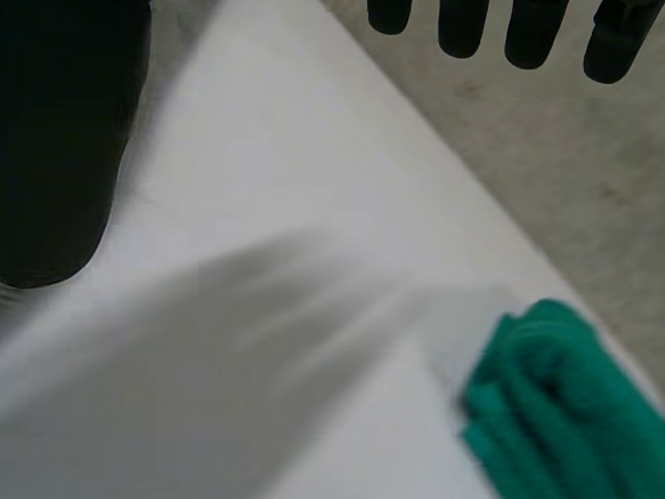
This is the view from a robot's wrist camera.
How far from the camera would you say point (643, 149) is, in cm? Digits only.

56.3

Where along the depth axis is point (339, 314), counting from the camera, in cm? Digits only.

28.8

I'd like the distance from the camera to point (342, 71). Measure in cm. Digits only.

57.2

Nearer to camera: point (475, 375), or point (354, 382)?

point (354, 382)

